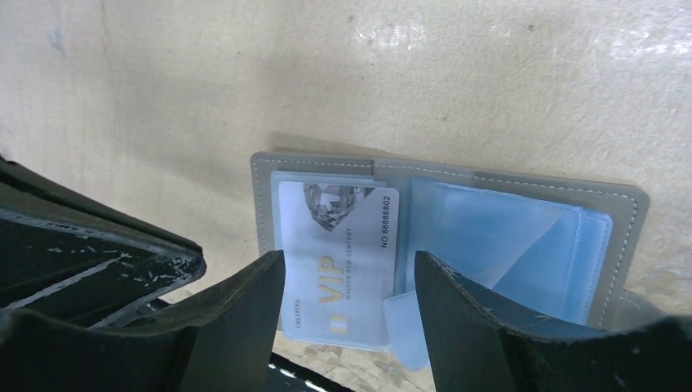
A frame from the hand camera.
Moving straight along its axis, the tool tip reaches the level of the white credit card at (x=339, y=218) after 0.02 m.
